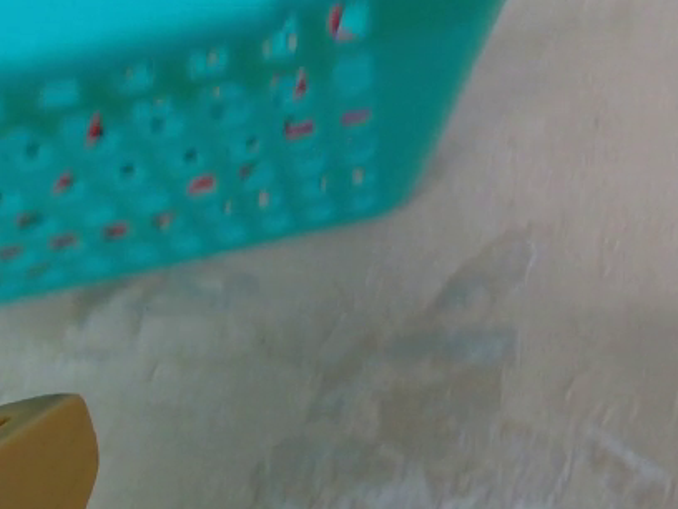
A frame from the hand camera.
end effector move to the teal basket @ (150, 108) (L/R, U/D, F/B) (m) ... left by 0.04, up by 0.04, forward by 0.03
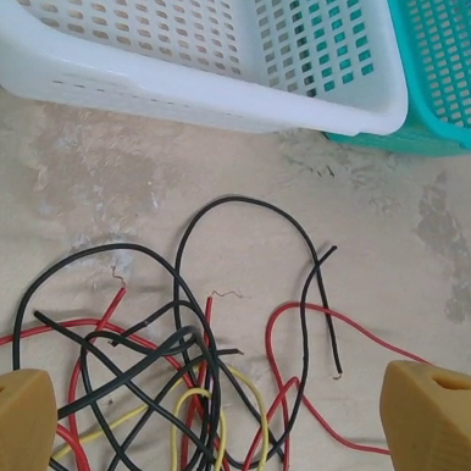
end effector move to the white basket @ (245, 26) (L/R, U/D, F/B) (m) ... right by 0.03, up by 0.04, forward by 0.34
